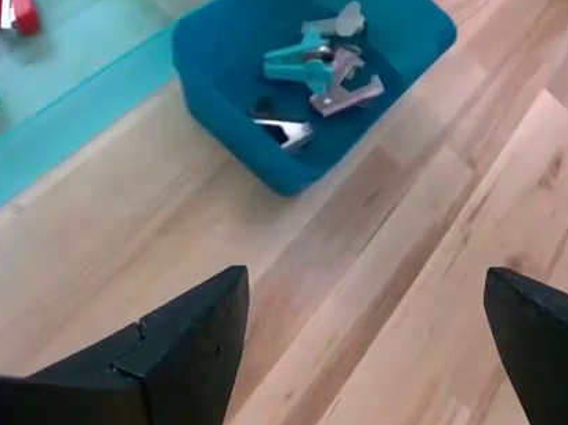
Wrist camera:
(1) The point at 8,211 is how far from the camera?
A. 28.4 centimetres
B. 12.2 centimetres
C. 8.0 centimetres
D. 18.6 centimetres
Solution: A. 28.4 centimetres
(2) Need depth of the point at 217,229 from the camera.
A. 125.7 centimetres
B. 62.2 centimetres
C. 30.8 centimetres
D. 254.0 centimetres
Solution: C. 30.8 centimetres
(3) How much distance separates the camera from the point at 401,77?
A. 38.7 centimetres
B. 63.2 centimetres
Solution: A. 38.7 centimetres
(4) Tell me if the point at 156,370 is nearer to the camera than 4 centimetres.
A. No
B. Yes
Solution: A. No
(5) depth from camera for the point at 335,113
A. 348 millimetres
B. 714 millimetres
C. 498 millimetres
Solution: A. 348 millimetres
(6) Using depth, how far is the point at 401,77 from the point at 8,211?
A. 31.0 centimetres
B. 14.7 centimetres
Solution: A. 31.0 centimetres
